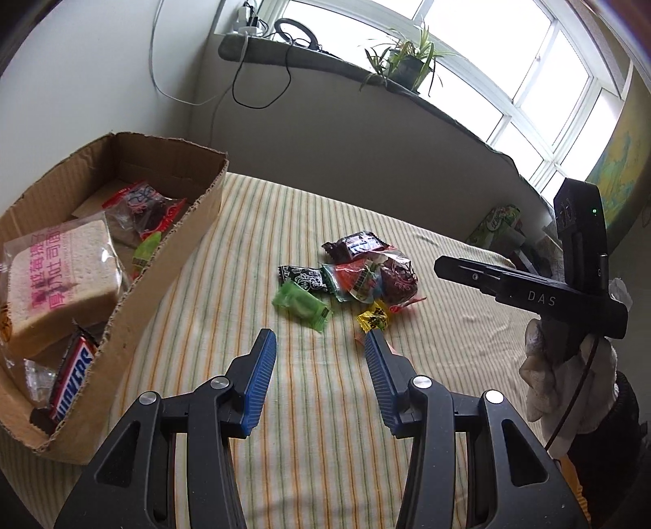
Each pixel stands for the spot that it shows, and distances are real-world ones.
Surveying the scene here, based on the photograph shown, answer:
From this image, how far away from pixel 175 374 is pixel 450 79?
5.594 ft

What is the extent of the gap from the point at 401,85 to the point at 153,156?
2.037ft

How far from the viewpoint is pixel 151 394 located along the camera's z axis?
6.5 centimetres

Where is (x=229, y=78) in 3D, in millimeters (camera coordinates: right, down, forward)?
(-227, -475, 455)

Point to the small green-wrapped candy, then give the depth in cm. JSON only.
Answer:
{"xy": [301, 306], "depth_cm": 19.5}

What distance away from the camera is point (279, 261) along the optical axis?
0.22 m

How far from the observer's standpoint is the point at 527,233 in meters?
0.90

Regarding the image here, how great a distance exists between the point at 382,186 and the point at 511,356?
60.9 centimetres

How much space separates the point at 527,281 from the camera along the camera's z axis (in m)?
0.12

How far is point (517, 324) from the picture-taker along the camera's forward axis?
0.32 metres

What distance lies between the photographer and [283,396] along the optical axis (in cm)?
14.7

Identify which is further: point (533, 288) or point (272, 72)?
point (272, 72)

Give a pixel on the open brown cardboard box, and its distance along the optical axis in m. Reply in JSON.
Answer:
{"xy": [171, 261], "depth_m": 0.142}

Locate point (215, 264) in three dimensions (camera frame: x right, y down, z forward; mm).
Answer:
(-88, -5, 197)

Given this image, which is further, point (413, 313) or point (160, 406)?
point (413, 313)

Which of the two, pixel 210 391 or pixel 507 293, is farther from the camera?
pixel 507 293

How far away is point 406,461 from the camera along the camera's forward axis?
138 millimetres

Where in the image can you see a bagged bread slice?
(57, 281)

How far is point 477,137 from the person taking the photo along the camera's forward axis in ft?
1.95

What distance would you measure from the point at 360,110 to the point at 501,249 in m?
0.76
